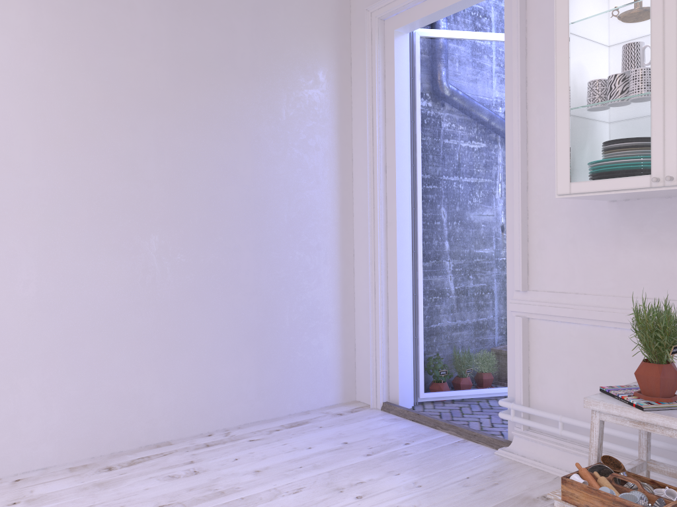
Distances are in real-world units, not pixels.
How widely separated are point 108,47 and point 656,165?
102 inches

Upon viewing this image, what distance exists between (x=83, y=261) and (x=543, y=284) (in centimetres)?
225

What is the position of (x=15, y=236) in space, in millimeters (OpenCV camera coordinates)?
(-1515, -79, 2750)

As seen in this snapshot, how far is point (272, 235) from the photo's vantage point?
3.57m

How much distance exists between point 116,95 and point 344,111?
148cm

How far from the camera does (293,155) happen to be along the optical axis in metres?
3.66

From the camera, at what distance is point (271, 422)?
11.5 ft

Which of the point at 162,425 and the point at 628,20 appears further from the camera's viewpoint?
the point at 162,425

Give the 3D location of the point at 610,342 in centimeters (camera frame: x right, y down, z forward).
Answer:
(117, 38, 252)

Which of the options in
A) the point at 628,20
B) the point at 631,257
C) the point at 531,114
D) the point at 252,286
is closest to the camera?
the point at 628,20

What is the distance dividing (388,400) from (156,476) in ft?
5.14

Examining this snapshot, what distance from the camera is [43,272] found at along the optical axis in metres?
2.82

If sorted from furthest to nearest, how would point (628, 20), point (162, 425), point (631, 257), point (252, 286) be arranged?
point (252, 286) → point (162, 425) → point (631, 257) → point (628, 20)

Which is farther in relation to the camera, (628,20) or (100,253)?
(100,253)

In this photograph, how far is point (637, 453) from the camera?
7.77ft

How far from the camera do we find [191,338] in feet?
10.7

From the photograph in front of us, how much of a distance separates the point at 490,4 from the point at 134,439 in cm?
388

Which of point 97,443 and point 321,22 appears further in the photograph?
point 321,22

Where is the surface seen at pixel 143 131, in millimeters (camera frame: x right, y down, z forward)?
(-1033, -645, 3101)

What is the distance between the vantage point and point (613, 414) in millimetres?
1929

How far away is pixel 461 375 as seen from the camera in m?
3.88

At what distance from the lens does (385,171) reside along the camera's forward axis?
3725 millimetres

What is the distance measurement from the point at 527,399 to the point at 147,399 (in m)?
1.96
